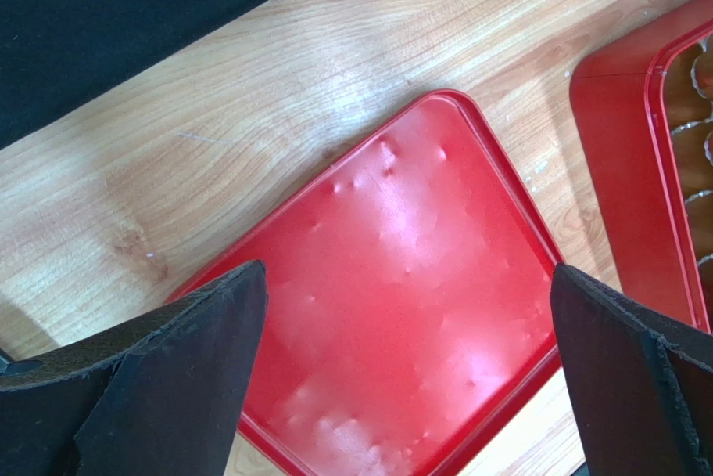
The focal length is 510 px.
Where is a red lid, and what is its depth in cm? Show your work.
Location: (408, 254)
Edges: (246, 435), (535, 210)
Span in the image = √((535 − 246)² + (435 − 210)²) = 366 px
True span ≈ 19.1 cm
Distance = focal length × true span ÷ span in the image = 510 × 19.1 ÷ 366 = 26.6 cm
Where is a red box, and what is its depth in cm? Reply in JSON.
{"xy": [669, 185], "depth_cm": 26.1}
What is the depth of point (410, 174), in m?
0.256
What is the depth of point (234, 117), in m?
0.218
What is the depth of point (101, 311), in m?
0.210
